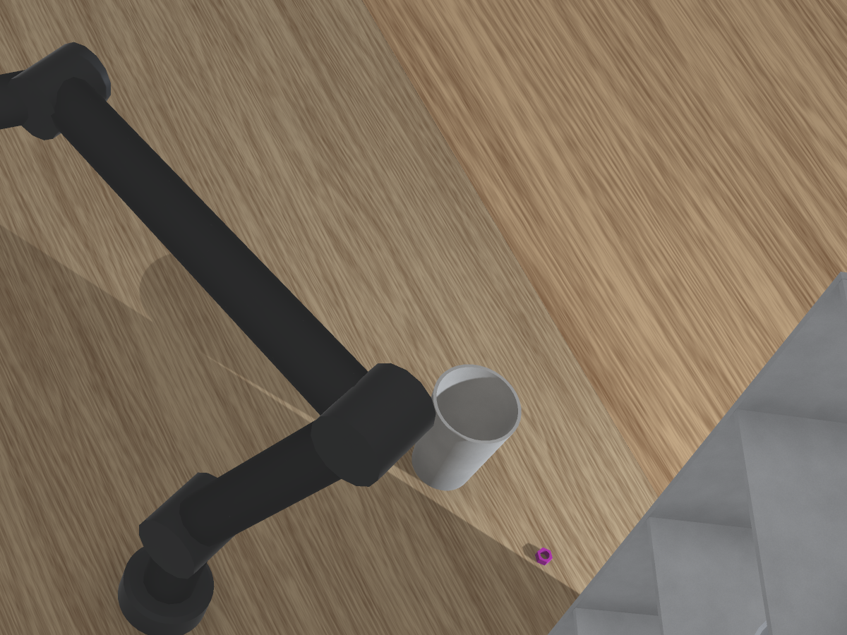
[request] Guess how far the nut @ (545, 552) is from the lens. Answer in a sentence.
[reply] Its depth is about 1.70m.
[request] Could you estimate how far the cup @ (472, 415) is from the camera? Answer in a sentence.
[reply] I'd say 1.71m.
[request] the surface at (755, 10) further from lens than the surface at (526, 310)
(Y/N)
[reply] Y
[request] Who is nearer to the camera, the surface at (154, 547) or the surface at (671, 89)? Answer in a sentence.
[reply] That's the surface at (154, 547).
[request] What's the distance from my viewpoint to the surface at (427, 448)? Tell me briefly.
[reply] Roughly 1.67m from the viewpoint.
